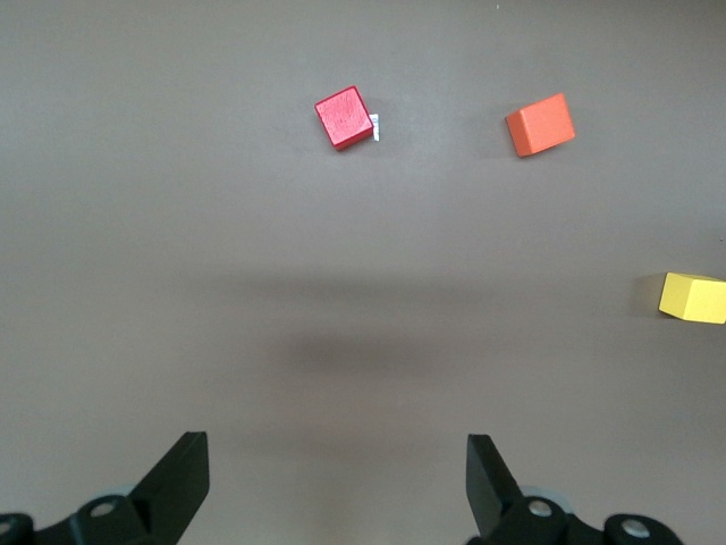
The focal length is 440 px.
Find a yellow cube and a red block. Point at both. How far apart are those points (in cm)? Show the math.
Yellow cube: pixel (692, 298), depth ≈ 50.4 cm
Red block: pixel (346, 122), depth ≈ 46.8 cm
Gap across the image ≈ 44.1 cm
Depth gap = 50.4 - 46.8 = 3.6 cm
Distance = sqrt(gap across the image^2 + depth gap^2) = sqrt(44.1^2 + 3.6^2) = 44.2 cm
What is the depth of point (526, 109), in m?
0.464
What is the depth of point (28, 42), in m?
0.499
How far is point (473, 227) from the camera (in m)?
0.538
